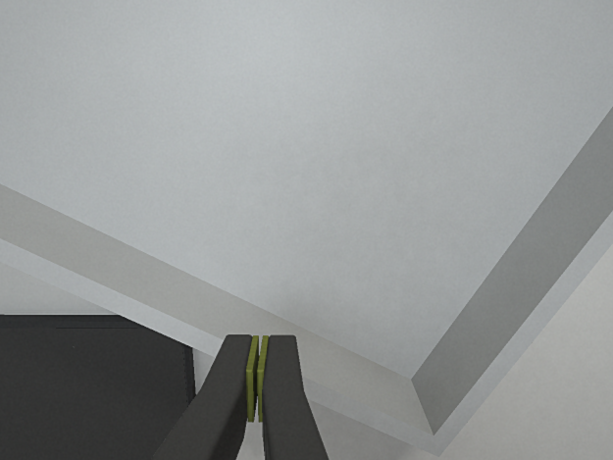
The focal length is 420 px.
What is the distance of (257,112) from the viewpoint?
0.466ft

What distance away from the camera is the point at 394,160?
148 millimetres

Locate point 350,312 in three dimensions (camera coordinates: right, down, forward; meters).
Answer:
(0.018, 0.033, 0.166)

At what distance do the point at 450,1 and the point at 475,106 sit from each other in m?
0.03

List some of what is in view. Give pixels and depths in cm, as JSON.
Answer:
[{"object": "phone", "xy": [84, 388], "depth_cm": 16.8}]

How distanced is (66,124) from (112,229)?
3.9 centimetres

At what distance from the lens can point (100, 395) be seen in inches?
6.66

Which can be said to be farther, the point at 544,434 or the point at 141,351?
the point at 544,434

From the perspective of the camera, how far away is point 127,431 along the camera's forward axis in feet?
0.57

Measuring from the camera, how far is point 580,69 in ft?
0.46

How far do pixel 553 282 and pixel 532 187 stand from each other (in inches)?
1.52

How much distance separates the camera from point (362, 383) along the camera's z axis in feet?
0.50

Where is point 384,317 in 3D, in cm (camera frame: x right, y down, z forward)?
(3.1, 3.5, 16.7)

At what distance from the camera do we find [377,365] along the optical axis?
0.566 feet

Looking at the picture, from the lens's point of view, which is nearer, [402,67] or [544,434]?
[402,67]

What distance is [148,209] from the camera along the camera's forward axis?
151mm

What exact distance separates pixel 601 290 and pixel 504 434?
0.254 feet

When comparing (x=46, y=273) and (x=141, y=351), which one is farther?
(x=141, y=351)
